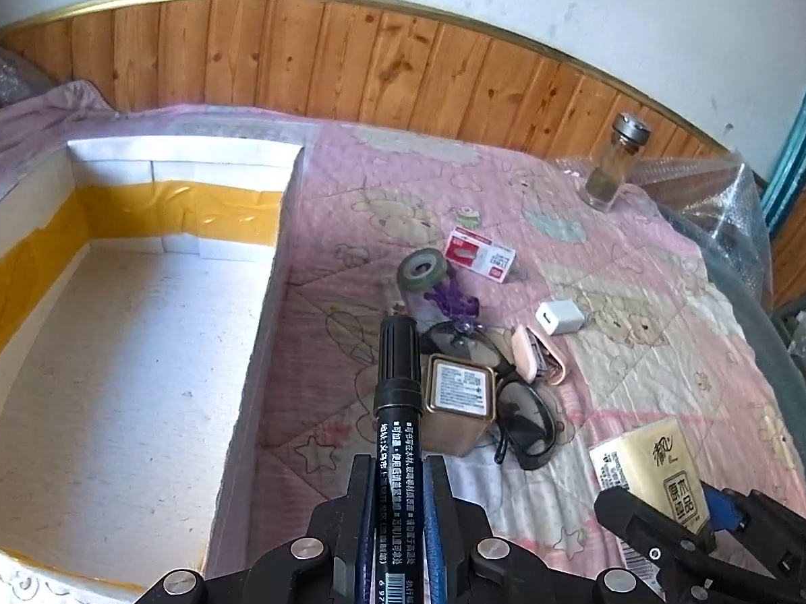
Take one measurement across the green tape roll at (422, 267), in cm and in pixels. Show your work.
Physical span ≈ 5.0 cm
Edge pixels: (397, 285), (443, 256)
Span in pixels = √((443 - 397)² + (285 - 256)²) = 54 px
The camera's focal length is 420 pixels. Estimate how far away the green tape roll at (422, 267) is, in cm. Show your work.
Distance = focal length × physical span / span in pixels = 420 × 5.0 / 54 = 38.9 cm
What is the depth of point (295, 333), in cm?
32.4
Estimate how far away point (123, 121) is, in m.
0.512
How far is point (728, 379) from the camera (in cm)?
44.1
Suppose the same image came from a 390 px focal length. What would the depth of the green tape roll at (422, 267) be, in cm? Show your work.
Distance = focal length × physical span / span in pixels = 390 × 5.0 / 54 = 36.1 cm
